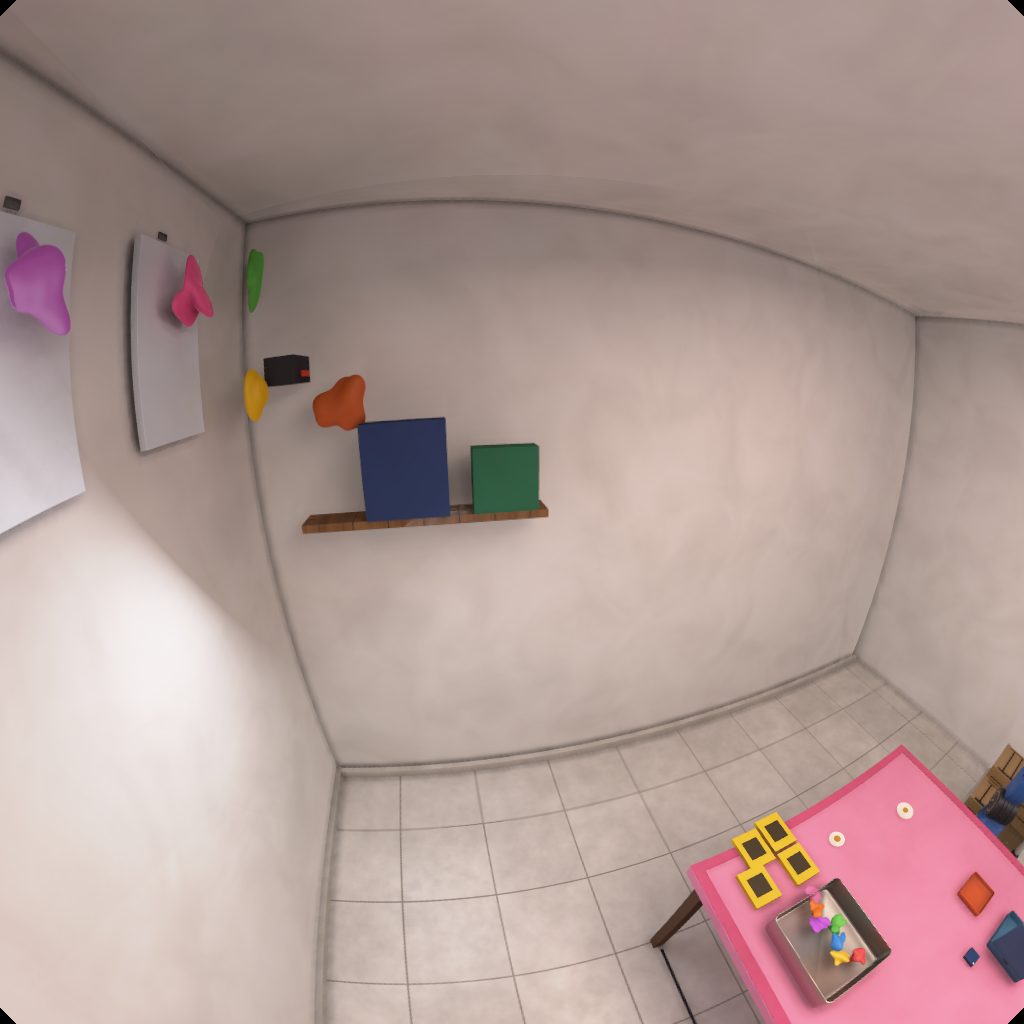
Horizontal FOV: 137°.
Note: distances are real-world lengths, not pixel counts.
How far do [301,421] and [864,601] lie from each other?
3.591 meters

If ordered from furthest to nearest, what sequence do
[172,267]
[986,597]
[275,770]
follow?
[986,597]
[275,770]
[172,267]

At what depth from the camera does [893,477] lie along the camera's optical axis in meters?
2.047

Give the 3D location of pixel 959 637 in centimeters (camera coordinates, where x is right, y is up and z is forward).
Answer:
(288.0, -80.8, 159.1)

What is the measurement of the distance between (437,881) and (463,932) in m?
0.280

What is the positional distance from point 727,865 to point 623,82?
1.943 meters

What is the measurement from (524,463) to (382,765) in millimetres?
1772

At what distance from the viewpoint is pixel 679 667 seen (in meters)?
2.085

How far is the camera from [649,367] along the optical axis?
1.559 m

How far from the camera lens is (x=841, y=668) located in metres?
2.450

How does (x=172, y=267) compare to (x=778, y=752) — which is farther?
(x=778, y=752)

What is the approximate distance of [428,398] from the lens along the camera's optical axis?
1.455 m

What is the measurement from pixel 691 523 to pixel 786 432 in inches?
27.07

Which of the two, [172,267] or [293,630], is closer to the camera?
[172,267]

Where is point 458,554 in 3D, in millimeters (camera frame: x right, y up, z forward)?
(-208, -165, 1655)

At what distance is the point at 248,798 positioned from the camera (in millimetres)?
946

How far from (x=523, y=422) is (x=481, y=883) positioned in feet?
6.342

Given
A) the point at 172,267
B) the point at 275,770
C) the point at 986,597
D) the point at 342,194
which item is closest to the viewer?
the point at 172,267

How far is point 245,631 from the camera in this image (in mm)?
1214

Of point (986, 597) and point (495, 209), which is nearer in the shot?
point (495, 209)

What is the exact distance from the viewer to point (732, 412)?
5.520ft

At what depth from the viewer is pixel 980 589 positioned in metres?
1.465

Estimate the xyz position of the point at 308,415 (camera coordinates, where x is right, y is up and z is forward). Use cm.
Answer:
(-72.6, 34.4, 139.0)
